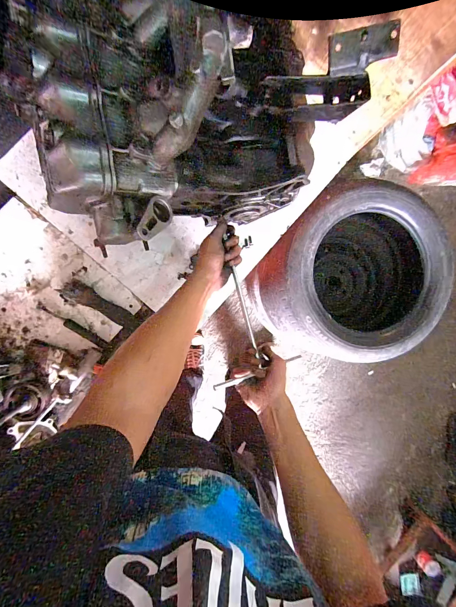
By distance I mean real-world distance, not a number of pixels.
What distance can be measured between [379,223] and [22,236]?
3.519 ft

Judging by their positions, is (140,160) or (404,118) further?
(404,118)

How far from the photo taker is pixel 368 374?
143.3cm

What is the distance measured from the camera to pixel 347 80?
1.606 feet

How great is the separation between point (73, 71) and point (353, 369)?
1.484m

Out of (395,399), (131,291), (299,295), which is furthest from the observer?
(395,399)

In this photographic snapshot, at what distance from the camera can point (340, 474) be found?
4.626 ft

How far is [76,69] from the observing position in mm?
351

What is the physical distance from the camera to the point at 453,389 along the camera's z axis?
1.456m

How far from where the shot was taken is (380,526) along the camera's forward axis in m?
1.461

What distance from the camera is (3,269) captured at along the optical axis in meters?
0.635

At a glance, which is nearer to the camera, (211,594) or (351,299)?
(211,594)

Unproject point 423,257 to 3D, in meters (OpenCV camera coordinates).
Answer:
(0.616, -0.146, 0.920)

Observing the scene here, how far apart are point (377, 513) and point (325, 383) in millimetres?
728

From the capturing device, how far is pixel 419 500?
1.397 metres

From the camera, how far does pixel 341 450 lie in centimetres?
143.3

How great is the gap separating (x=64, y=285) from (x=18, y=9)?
1.450ft

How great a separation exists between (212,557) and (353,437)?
144.8 cm

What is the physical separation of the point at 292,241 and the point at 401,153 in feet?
3.011

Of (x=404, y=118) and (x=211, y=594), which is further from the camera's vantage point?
(x=404, y=118)

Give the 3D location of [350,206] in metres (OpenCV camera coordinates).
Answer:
(0.363, -0.289, 0.865)

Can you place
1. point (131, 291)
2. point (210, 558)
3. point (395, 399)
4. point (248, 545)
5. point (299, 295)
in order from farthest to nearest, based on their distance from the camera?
point (395, 399)
point (299, 295)
point (131, 291)
point (248, 545)
point (210, 558)

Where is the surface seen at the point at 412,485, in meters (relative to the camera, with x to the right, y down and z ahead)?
(0.904, 0.892, 1.430)
